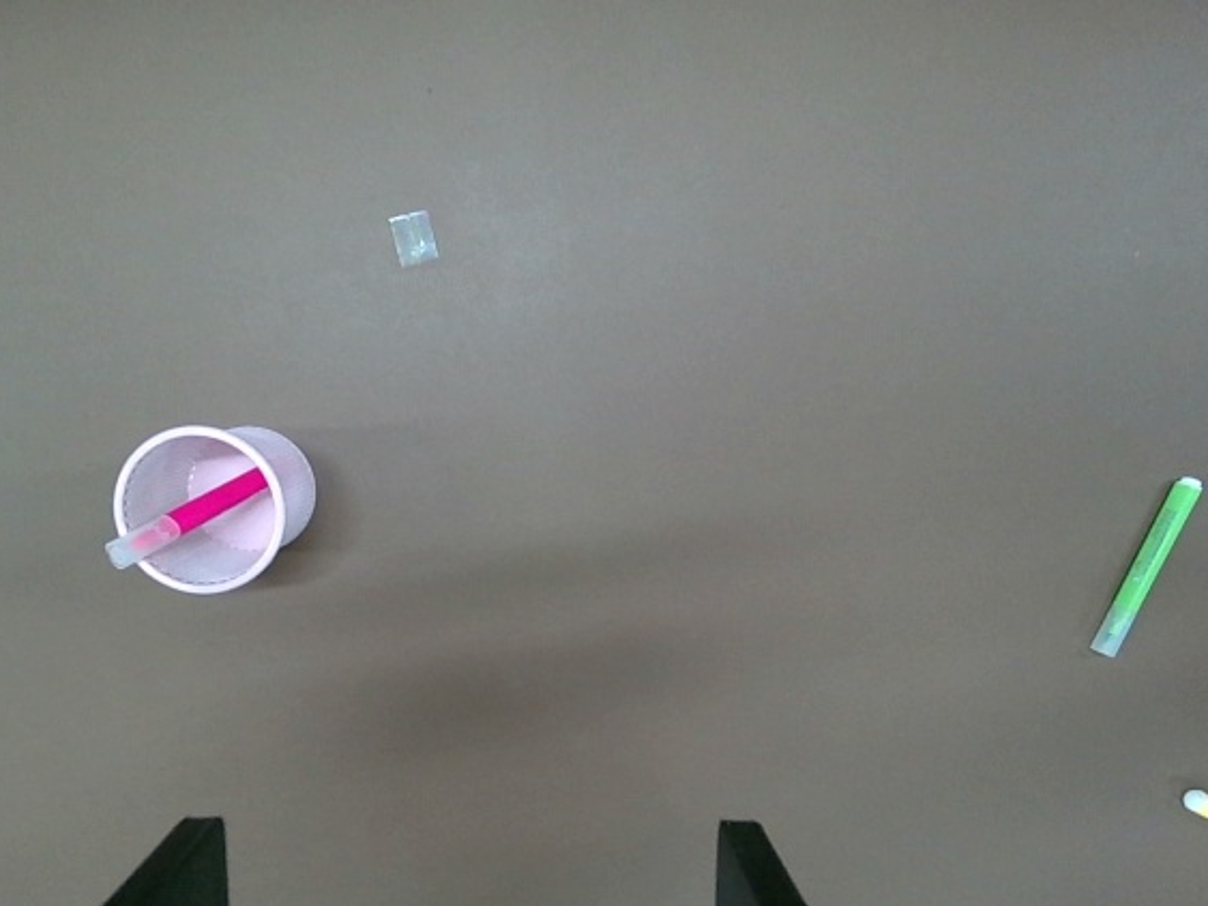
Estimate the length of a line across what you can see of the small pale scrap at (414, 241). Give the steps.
True span: about 3.1 cm
Edge pixels: (407, 212), (420, 262)
Span in the image = sqrt((420 - 407)^2 + (262 - 212)^2) = 52 px
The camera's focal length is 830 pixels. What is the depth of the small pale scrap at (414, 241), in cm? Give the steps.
Distance = focal length * true span / span in the image = 830 * 3.1 / 52 = 49.5 cm
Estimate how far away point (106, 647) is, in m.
0.55
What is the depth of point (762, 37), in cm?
49.7
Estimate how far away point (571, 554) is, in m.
0.55
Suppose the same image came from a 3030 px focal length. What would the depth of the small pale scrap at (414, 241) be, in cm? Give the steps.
Distance = focal length * true span / span in the image = 3030 * 3.1 / 52 = 180.6 cm
